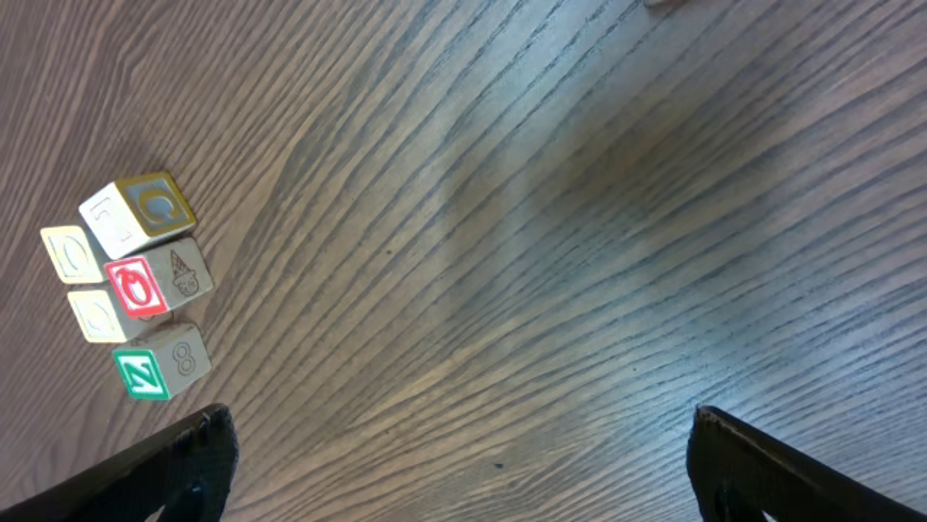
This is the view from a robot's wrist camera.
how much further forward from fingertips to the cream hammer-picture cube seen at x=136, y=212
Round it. Roughly 5 inches
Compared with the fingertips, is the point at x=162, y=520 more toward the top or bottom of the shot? Bottom
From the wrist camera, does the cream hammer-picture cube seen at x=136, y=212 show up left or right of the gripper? Left
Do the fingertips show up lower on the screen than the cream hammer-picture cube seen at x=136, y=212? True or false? True
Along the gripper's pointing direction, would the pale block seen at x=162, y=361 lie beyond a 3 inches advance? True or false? True
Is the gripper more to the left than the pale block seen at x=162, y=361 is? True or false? False
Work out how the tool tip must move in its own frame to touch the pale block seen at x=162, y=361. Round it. 6 inches left, 3 inches down and 5 inches forward
